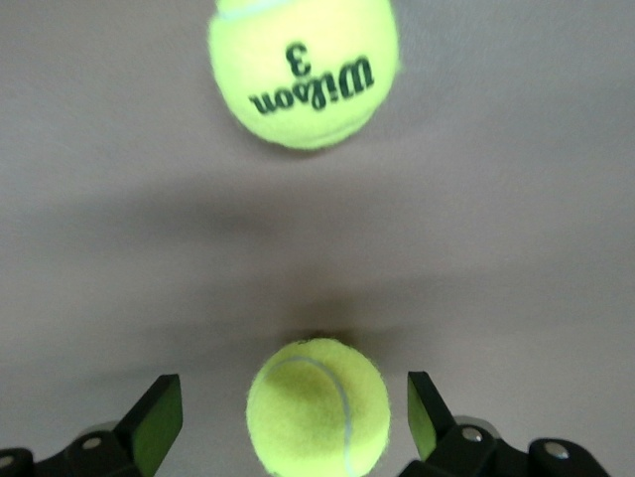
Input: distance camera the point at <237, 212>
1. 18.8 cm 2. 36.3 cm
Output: 1
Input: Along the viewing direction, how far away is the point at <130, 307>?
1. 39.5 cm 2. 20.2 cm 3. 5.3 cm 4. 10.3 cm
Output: 2
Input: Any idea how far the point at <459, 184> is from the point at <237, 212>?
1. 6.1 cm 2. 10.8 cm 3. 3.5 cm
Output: 2
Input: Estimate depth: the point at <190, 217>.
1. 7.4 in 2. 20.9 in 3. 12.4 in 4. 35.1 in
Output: 1
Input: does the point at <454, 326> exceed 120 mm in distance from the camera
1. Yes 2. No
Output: 1
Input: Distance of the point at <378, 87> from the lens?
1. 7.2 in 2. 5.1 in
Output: 2
